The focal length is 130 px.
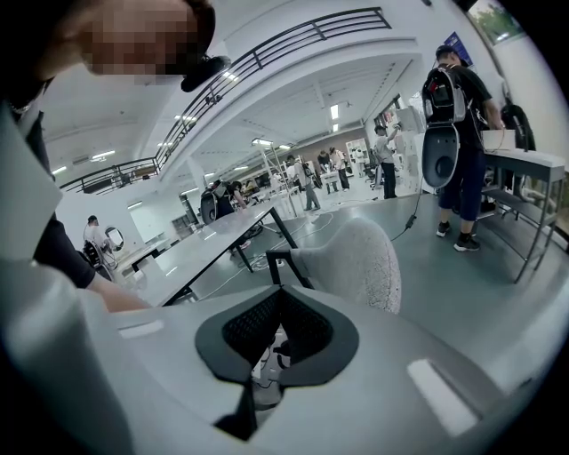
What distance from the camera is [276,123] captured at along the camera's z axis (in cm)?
367.3

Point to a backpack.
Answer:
(443, 149)

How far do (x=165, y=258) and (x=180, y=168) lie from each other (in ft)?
14.394

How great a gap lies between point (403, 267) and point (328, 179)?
3942 millimetres

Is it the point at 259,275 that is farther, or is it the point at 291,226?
the point at 291,226

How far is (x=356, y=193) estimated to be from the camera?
379.4 cm

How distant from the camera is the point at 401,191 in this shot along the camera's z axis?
2.572 m

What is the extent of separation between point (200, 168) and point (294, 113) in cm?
313.6

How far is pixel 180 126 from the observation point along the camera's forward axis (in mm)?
2879

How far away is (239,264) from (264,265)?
0.461 metres

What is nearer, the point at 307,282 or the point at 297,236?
the point at 307,282

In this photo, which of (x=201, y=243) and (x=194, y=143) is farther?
(x=194, y=143)

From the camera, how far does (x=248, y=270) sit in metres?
1.572

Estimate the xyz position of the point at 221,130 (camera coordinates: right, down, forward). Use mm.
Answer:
(-1378, -2109, 2492)

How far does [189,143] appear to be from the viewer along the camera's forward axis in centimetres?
272.6

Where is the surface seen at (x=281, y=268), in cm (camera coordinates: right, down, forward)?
(-2.2, 46.1, 135.0)

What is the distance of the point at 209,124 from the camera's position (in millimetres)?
2335

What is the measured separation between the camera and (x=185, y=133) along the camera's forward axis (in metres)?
2.994
